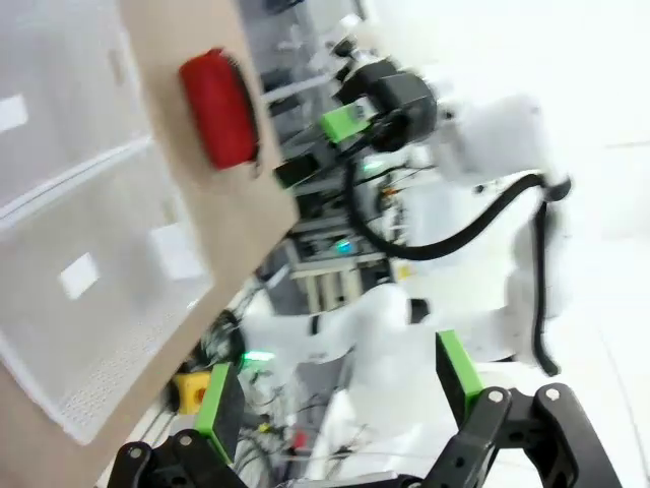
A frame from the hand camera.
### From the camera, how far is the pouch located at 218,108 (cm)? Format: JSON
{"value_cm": 57}

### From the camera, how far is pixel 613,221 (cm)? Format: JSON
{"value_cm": 373}

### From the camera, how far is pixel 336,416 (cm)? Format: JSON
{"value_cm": 111}

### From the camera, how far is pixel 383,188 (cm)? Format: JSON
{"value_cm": 260}

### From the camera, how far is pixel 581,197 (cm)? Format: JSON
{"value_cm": 376}

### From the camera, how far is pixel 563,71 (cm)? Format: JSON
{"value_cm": 312}

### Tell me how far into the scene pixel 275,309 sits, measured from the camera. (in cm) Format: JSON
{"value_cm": 251}

